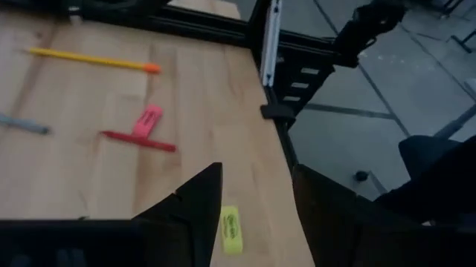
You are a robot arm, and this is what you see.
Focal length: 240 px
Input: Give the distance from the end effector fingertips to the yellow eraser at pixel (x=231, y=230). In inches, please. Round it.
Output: 7 in
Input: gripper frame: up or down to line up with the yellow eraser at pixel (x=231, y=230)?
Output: down
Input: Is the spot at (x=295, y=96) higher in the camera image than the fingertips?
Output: yes
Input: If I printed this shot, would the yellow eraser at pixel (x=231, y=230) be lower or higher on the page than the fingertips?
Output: lower
